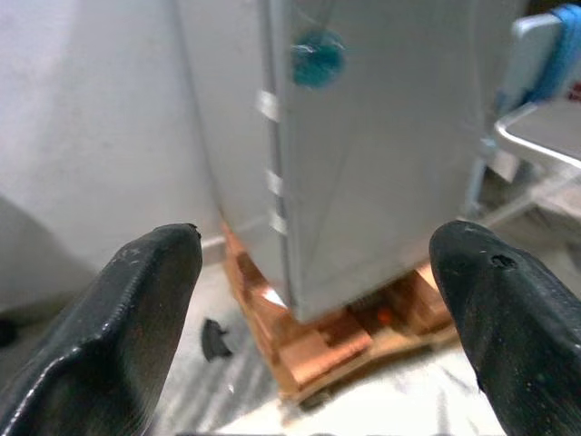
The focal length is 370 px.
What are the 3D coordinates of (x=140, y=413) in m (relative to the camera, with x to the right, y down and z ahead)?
(-0.029, 0.037, 0.068)

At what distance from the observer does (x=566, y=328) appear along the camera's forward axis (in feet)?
0.191

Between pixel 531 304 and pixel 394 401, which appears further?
pixel 394 401

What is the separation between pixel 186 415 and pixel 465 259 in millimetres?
850

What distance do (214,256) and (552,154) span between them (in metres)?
0.910

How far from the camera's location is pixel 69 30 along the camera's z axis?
0.669 meters

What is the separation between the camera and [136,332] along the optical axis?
0.208 ft

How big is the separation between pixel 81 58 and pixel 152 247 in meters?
0.794

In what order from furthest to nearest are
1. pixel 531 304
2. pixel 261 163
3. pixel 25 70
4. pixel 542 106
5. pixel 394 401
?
pixel 542 106
pixel 394 401
pixel 25 70
pixel 261 163
pixel 531 304

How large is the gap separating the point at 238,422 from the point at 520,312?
0.827 m

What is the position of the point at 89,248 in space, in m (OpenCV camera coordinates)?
(-0.515, 0.078, 0.918)

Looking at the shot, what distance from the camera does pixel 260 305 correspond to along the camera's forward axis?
0.813 metres

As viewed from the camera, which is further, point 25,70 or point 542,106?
point 542,106

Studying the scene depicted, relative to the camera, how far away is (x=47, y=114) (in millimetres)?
725

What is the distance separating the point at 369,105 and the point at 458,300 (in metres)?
0.453

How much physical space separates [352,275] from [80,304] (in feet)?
2.228

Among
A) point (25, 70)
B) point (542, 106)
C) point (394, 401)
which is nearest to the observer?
point (25, 70)

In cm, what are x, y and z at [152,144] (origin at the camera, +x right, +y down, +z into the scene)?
(-33.3, -17.0, 85.7)

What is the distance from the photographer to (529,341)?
63mm

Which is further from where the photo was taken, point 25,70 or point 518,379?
point 25,70

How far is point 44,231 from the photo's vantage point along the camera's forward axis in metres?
0.844

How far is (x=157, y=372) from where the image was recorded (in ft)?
0.241

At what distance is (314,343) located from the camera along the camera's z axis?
83.0 centimetres
